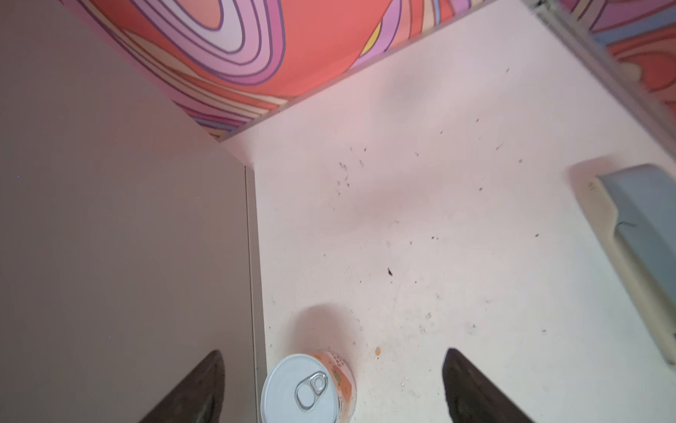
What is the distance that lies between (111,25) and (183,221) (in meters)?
0.306

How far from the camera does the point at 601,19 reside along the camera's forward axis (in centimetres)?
35.7

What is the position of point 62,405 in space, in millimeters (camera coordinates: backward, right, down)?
(-134, -153, 101)

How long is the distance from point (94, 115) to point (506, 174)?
0.397 m

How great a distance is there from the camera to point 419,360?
0.842 feet

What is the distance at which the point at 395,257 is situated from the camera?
30.2 centimetres

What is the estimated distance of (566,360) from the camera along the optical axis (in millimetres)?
223

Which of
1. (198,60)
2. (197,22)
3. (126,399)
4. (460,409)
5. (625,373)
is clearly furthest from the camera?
(198,60)

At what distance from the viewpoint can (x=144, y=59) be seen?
38.9 cm

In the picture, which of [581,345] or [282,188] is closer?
[581,345]

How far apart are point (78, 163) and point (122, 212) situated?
1.64 inches

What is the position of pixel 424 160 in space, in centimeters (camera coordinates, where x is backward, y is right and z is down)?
(-33.4, 11.0, -6.0)

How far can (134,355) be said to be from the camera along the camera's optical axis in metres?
0.176

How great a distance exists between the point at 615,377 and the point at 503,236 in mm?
127

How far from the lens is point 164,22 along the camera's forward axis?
1.174ft

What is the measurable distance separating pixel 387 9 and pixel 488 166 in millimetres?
279

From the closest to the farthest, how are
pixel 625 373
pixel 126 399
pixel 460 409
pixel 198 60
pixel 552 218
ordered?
pixel 460 409
pixel 126 399
pixel 625 373
pixel 552 218
pixel 198 60

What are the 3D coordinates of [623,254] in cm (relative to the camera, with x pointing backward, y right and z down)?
(-22.4, 24.0, 3.4)

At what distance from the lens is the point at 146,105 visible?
0.257 m

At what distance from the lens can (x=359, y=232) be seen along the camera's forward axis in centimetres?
32.8

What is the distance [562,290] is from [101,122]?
1.393ft

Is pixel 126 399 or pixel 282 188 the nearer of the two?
pixel 126 399

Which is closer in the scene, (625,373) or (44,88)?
(44,88)
